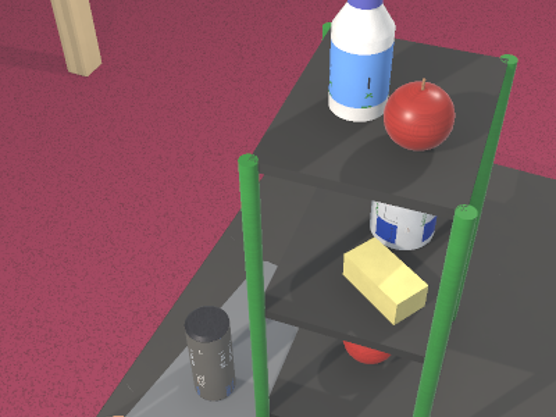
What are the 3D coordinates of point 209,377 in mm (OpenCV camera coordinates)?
(-84, 205, 917)

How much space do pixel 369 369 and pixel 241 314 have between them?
197 mm

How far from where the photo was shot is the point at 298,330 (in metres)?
1.021

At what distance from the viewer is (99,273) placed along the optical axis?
2.005 meters

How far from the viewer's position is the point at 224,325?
87.8cm

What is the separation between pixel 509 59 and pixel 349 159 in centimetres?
22.9

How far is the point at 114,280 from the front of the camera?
1987 mm

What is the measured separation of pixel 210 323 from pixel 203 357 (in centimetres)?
4.4

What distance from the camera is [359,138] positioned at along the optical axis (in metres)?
0.668

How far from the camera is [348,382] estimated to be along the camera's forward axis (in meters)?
0.961

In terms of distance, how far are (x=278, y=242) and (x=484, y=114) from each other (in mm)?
524

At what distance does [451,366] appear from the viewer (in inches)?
39.10

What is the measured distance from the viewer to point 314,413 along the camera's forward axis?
93.1cm

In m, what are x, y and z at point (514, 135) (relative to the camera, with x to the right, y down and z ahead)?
(0.755, -0.232, 2.390)
